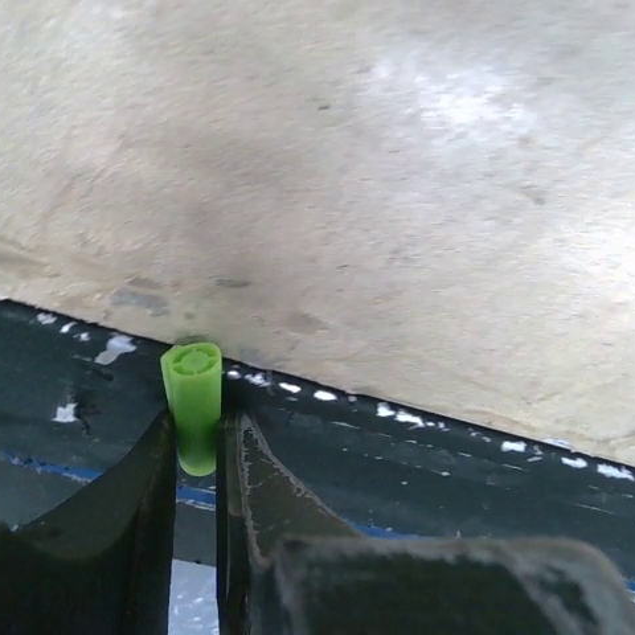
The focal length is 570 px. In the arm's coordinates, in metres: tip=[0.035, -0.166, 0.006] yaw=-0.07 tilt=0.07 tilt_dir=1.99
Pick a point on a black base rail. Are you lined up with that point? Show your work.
Black base rail: at (463, 450)
Where the gripper would land: (208, 410)
Error right in the picture ≈ 0.070 m
Error up in the picture ≈ -0.012 m
Picture right, in the arm's axes = (cos(yaw), sin(yaw)) = (cos(-0.07), sin(-0.07)) = (0.998, -0.070)
Picture up, in the arm's axes = (-sin(yaw), cos(yaw)) = (0.070, 0.998)
Move = error right · picture right + error up · picture up = 0.070 · (0.998, -0.070) + (-0.012) · (0.070, 0.998) = (0.069, -0.017) m
Target = tip + move = (0.035, -0.166) + (0.069, -0.017) = (0.104, -0.183) m
Distance to move = √(0.069² + (-0.017)²) = 0.071 m
Lined up (within 0.02 m)? 0.071 ≥ 0.02, so no
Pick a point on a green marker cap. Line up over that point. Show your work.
Green marker cap: at (193, 397)
Where the gripper would land: (208, 410)
Error right in the picture ≈ -0.002 m
Error up in the picture ≈ 0.019 m
Picture right, in the arm's axes = (cos(yaw), sin(yaw)) = (cos(-0.07), sin(-0.07)) = (0.998, -0.070)
Picture up, in the arm's axes = (-sin(yaw), cos(yaw)) = (0.070, 0.998)
Move = error right · picture right + error up · picture up = -0.002 · (0.998, -0.070) + 0.019 · (0.070, 0.998) = (-0.001, 0.019) m
Target = tip + move = (0.035, -0.166) + (-0.001, 0.019) = (0.034, -0.147) m
Distance to move = √((-0.001)² + 0.019²) = 0.019 m
Lined up before moving (within 0.02 m)? 0.019 < 0.02, so yes
